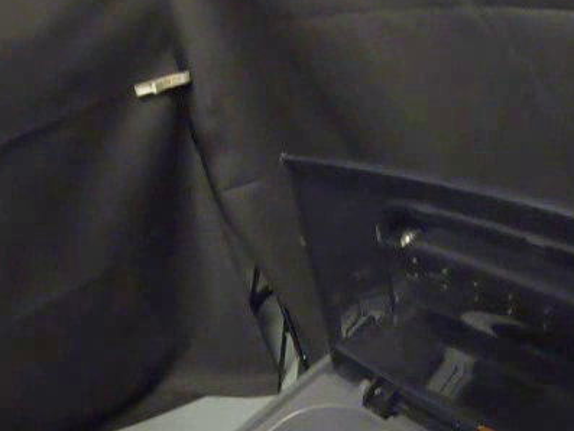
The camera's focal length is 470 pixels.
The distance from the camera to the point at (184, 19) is 0.774 metres.
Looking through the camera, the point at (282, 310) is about 1.007 metres away.
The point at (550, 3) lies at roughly 0.416 metres from the camera.
